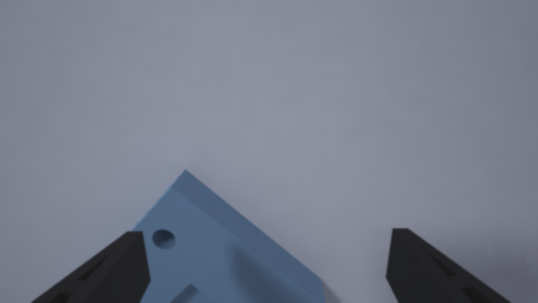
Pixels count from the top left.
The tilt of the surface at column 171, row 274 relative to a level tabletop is 0°.
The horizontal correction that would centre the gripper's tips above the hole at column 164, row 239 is 5.0cm.
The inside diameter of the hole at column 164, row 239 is 1.0cm.
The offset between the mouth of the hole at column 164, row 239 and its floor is 0.9cm.
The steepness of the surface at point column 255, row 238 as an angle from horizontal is 90°.
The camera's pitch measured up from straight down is 19°.
